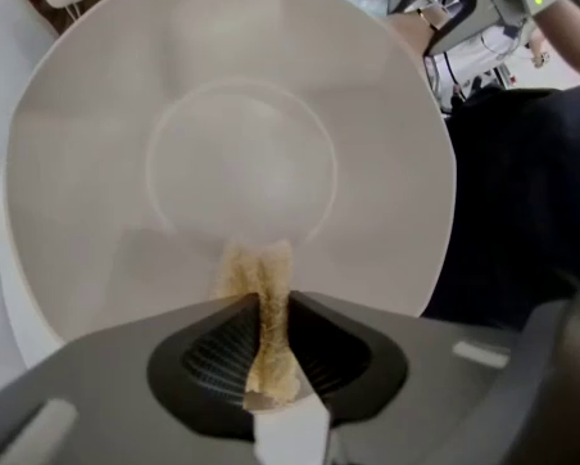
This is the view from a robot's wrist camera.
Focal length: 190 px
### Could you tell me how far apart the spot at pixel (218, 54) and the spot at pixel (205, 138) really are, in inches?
Around 3.2 inches.

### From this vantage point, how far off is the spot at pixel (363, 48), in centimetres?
Its depth is about 12.6 centimetres.

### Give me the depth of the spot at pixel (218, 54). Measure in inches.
It's 4.8 inches away.

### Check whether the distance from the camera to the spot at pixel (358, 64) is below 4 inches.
No.

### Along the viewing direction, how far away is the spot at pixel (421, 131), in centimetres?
14.3 centimetres or so.

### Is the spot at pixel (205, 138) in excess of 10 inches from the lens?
No.

